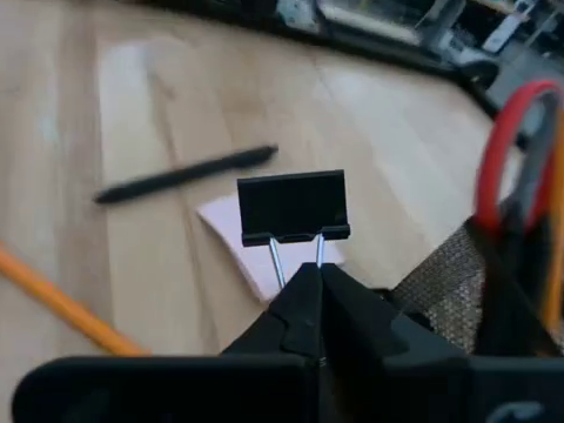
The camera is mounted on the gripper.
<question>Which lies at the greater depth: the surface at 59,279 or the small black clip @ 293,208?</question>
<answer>surface at 59,279</answer>
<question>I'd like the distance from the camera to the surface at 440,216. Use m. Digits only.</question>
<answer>0.342</answer>
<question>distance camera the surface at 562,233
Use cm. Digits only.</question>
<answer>15.2</answer>
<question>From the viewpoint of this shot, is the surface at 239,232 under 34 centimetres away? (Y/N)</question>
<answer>Y</answer>
